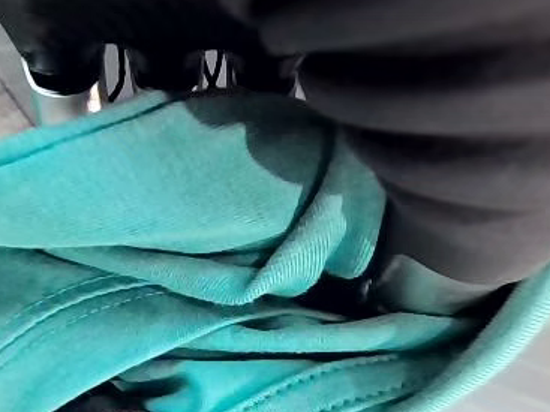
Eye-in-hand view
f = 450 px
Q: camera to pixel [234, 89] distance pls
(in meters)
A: about 0.086 m
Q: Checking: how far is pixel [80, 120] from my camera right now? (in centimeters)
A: about 7.4 cm
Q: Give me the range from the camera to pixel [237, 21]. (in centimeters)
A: about 7.9 cm
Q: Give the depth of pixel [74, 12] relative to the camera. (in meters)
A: about 0.078 m
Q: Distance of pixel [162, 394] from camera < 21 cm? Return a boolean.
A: true
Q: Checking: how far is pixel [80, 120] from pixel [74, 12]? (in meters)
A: about 0.019 m
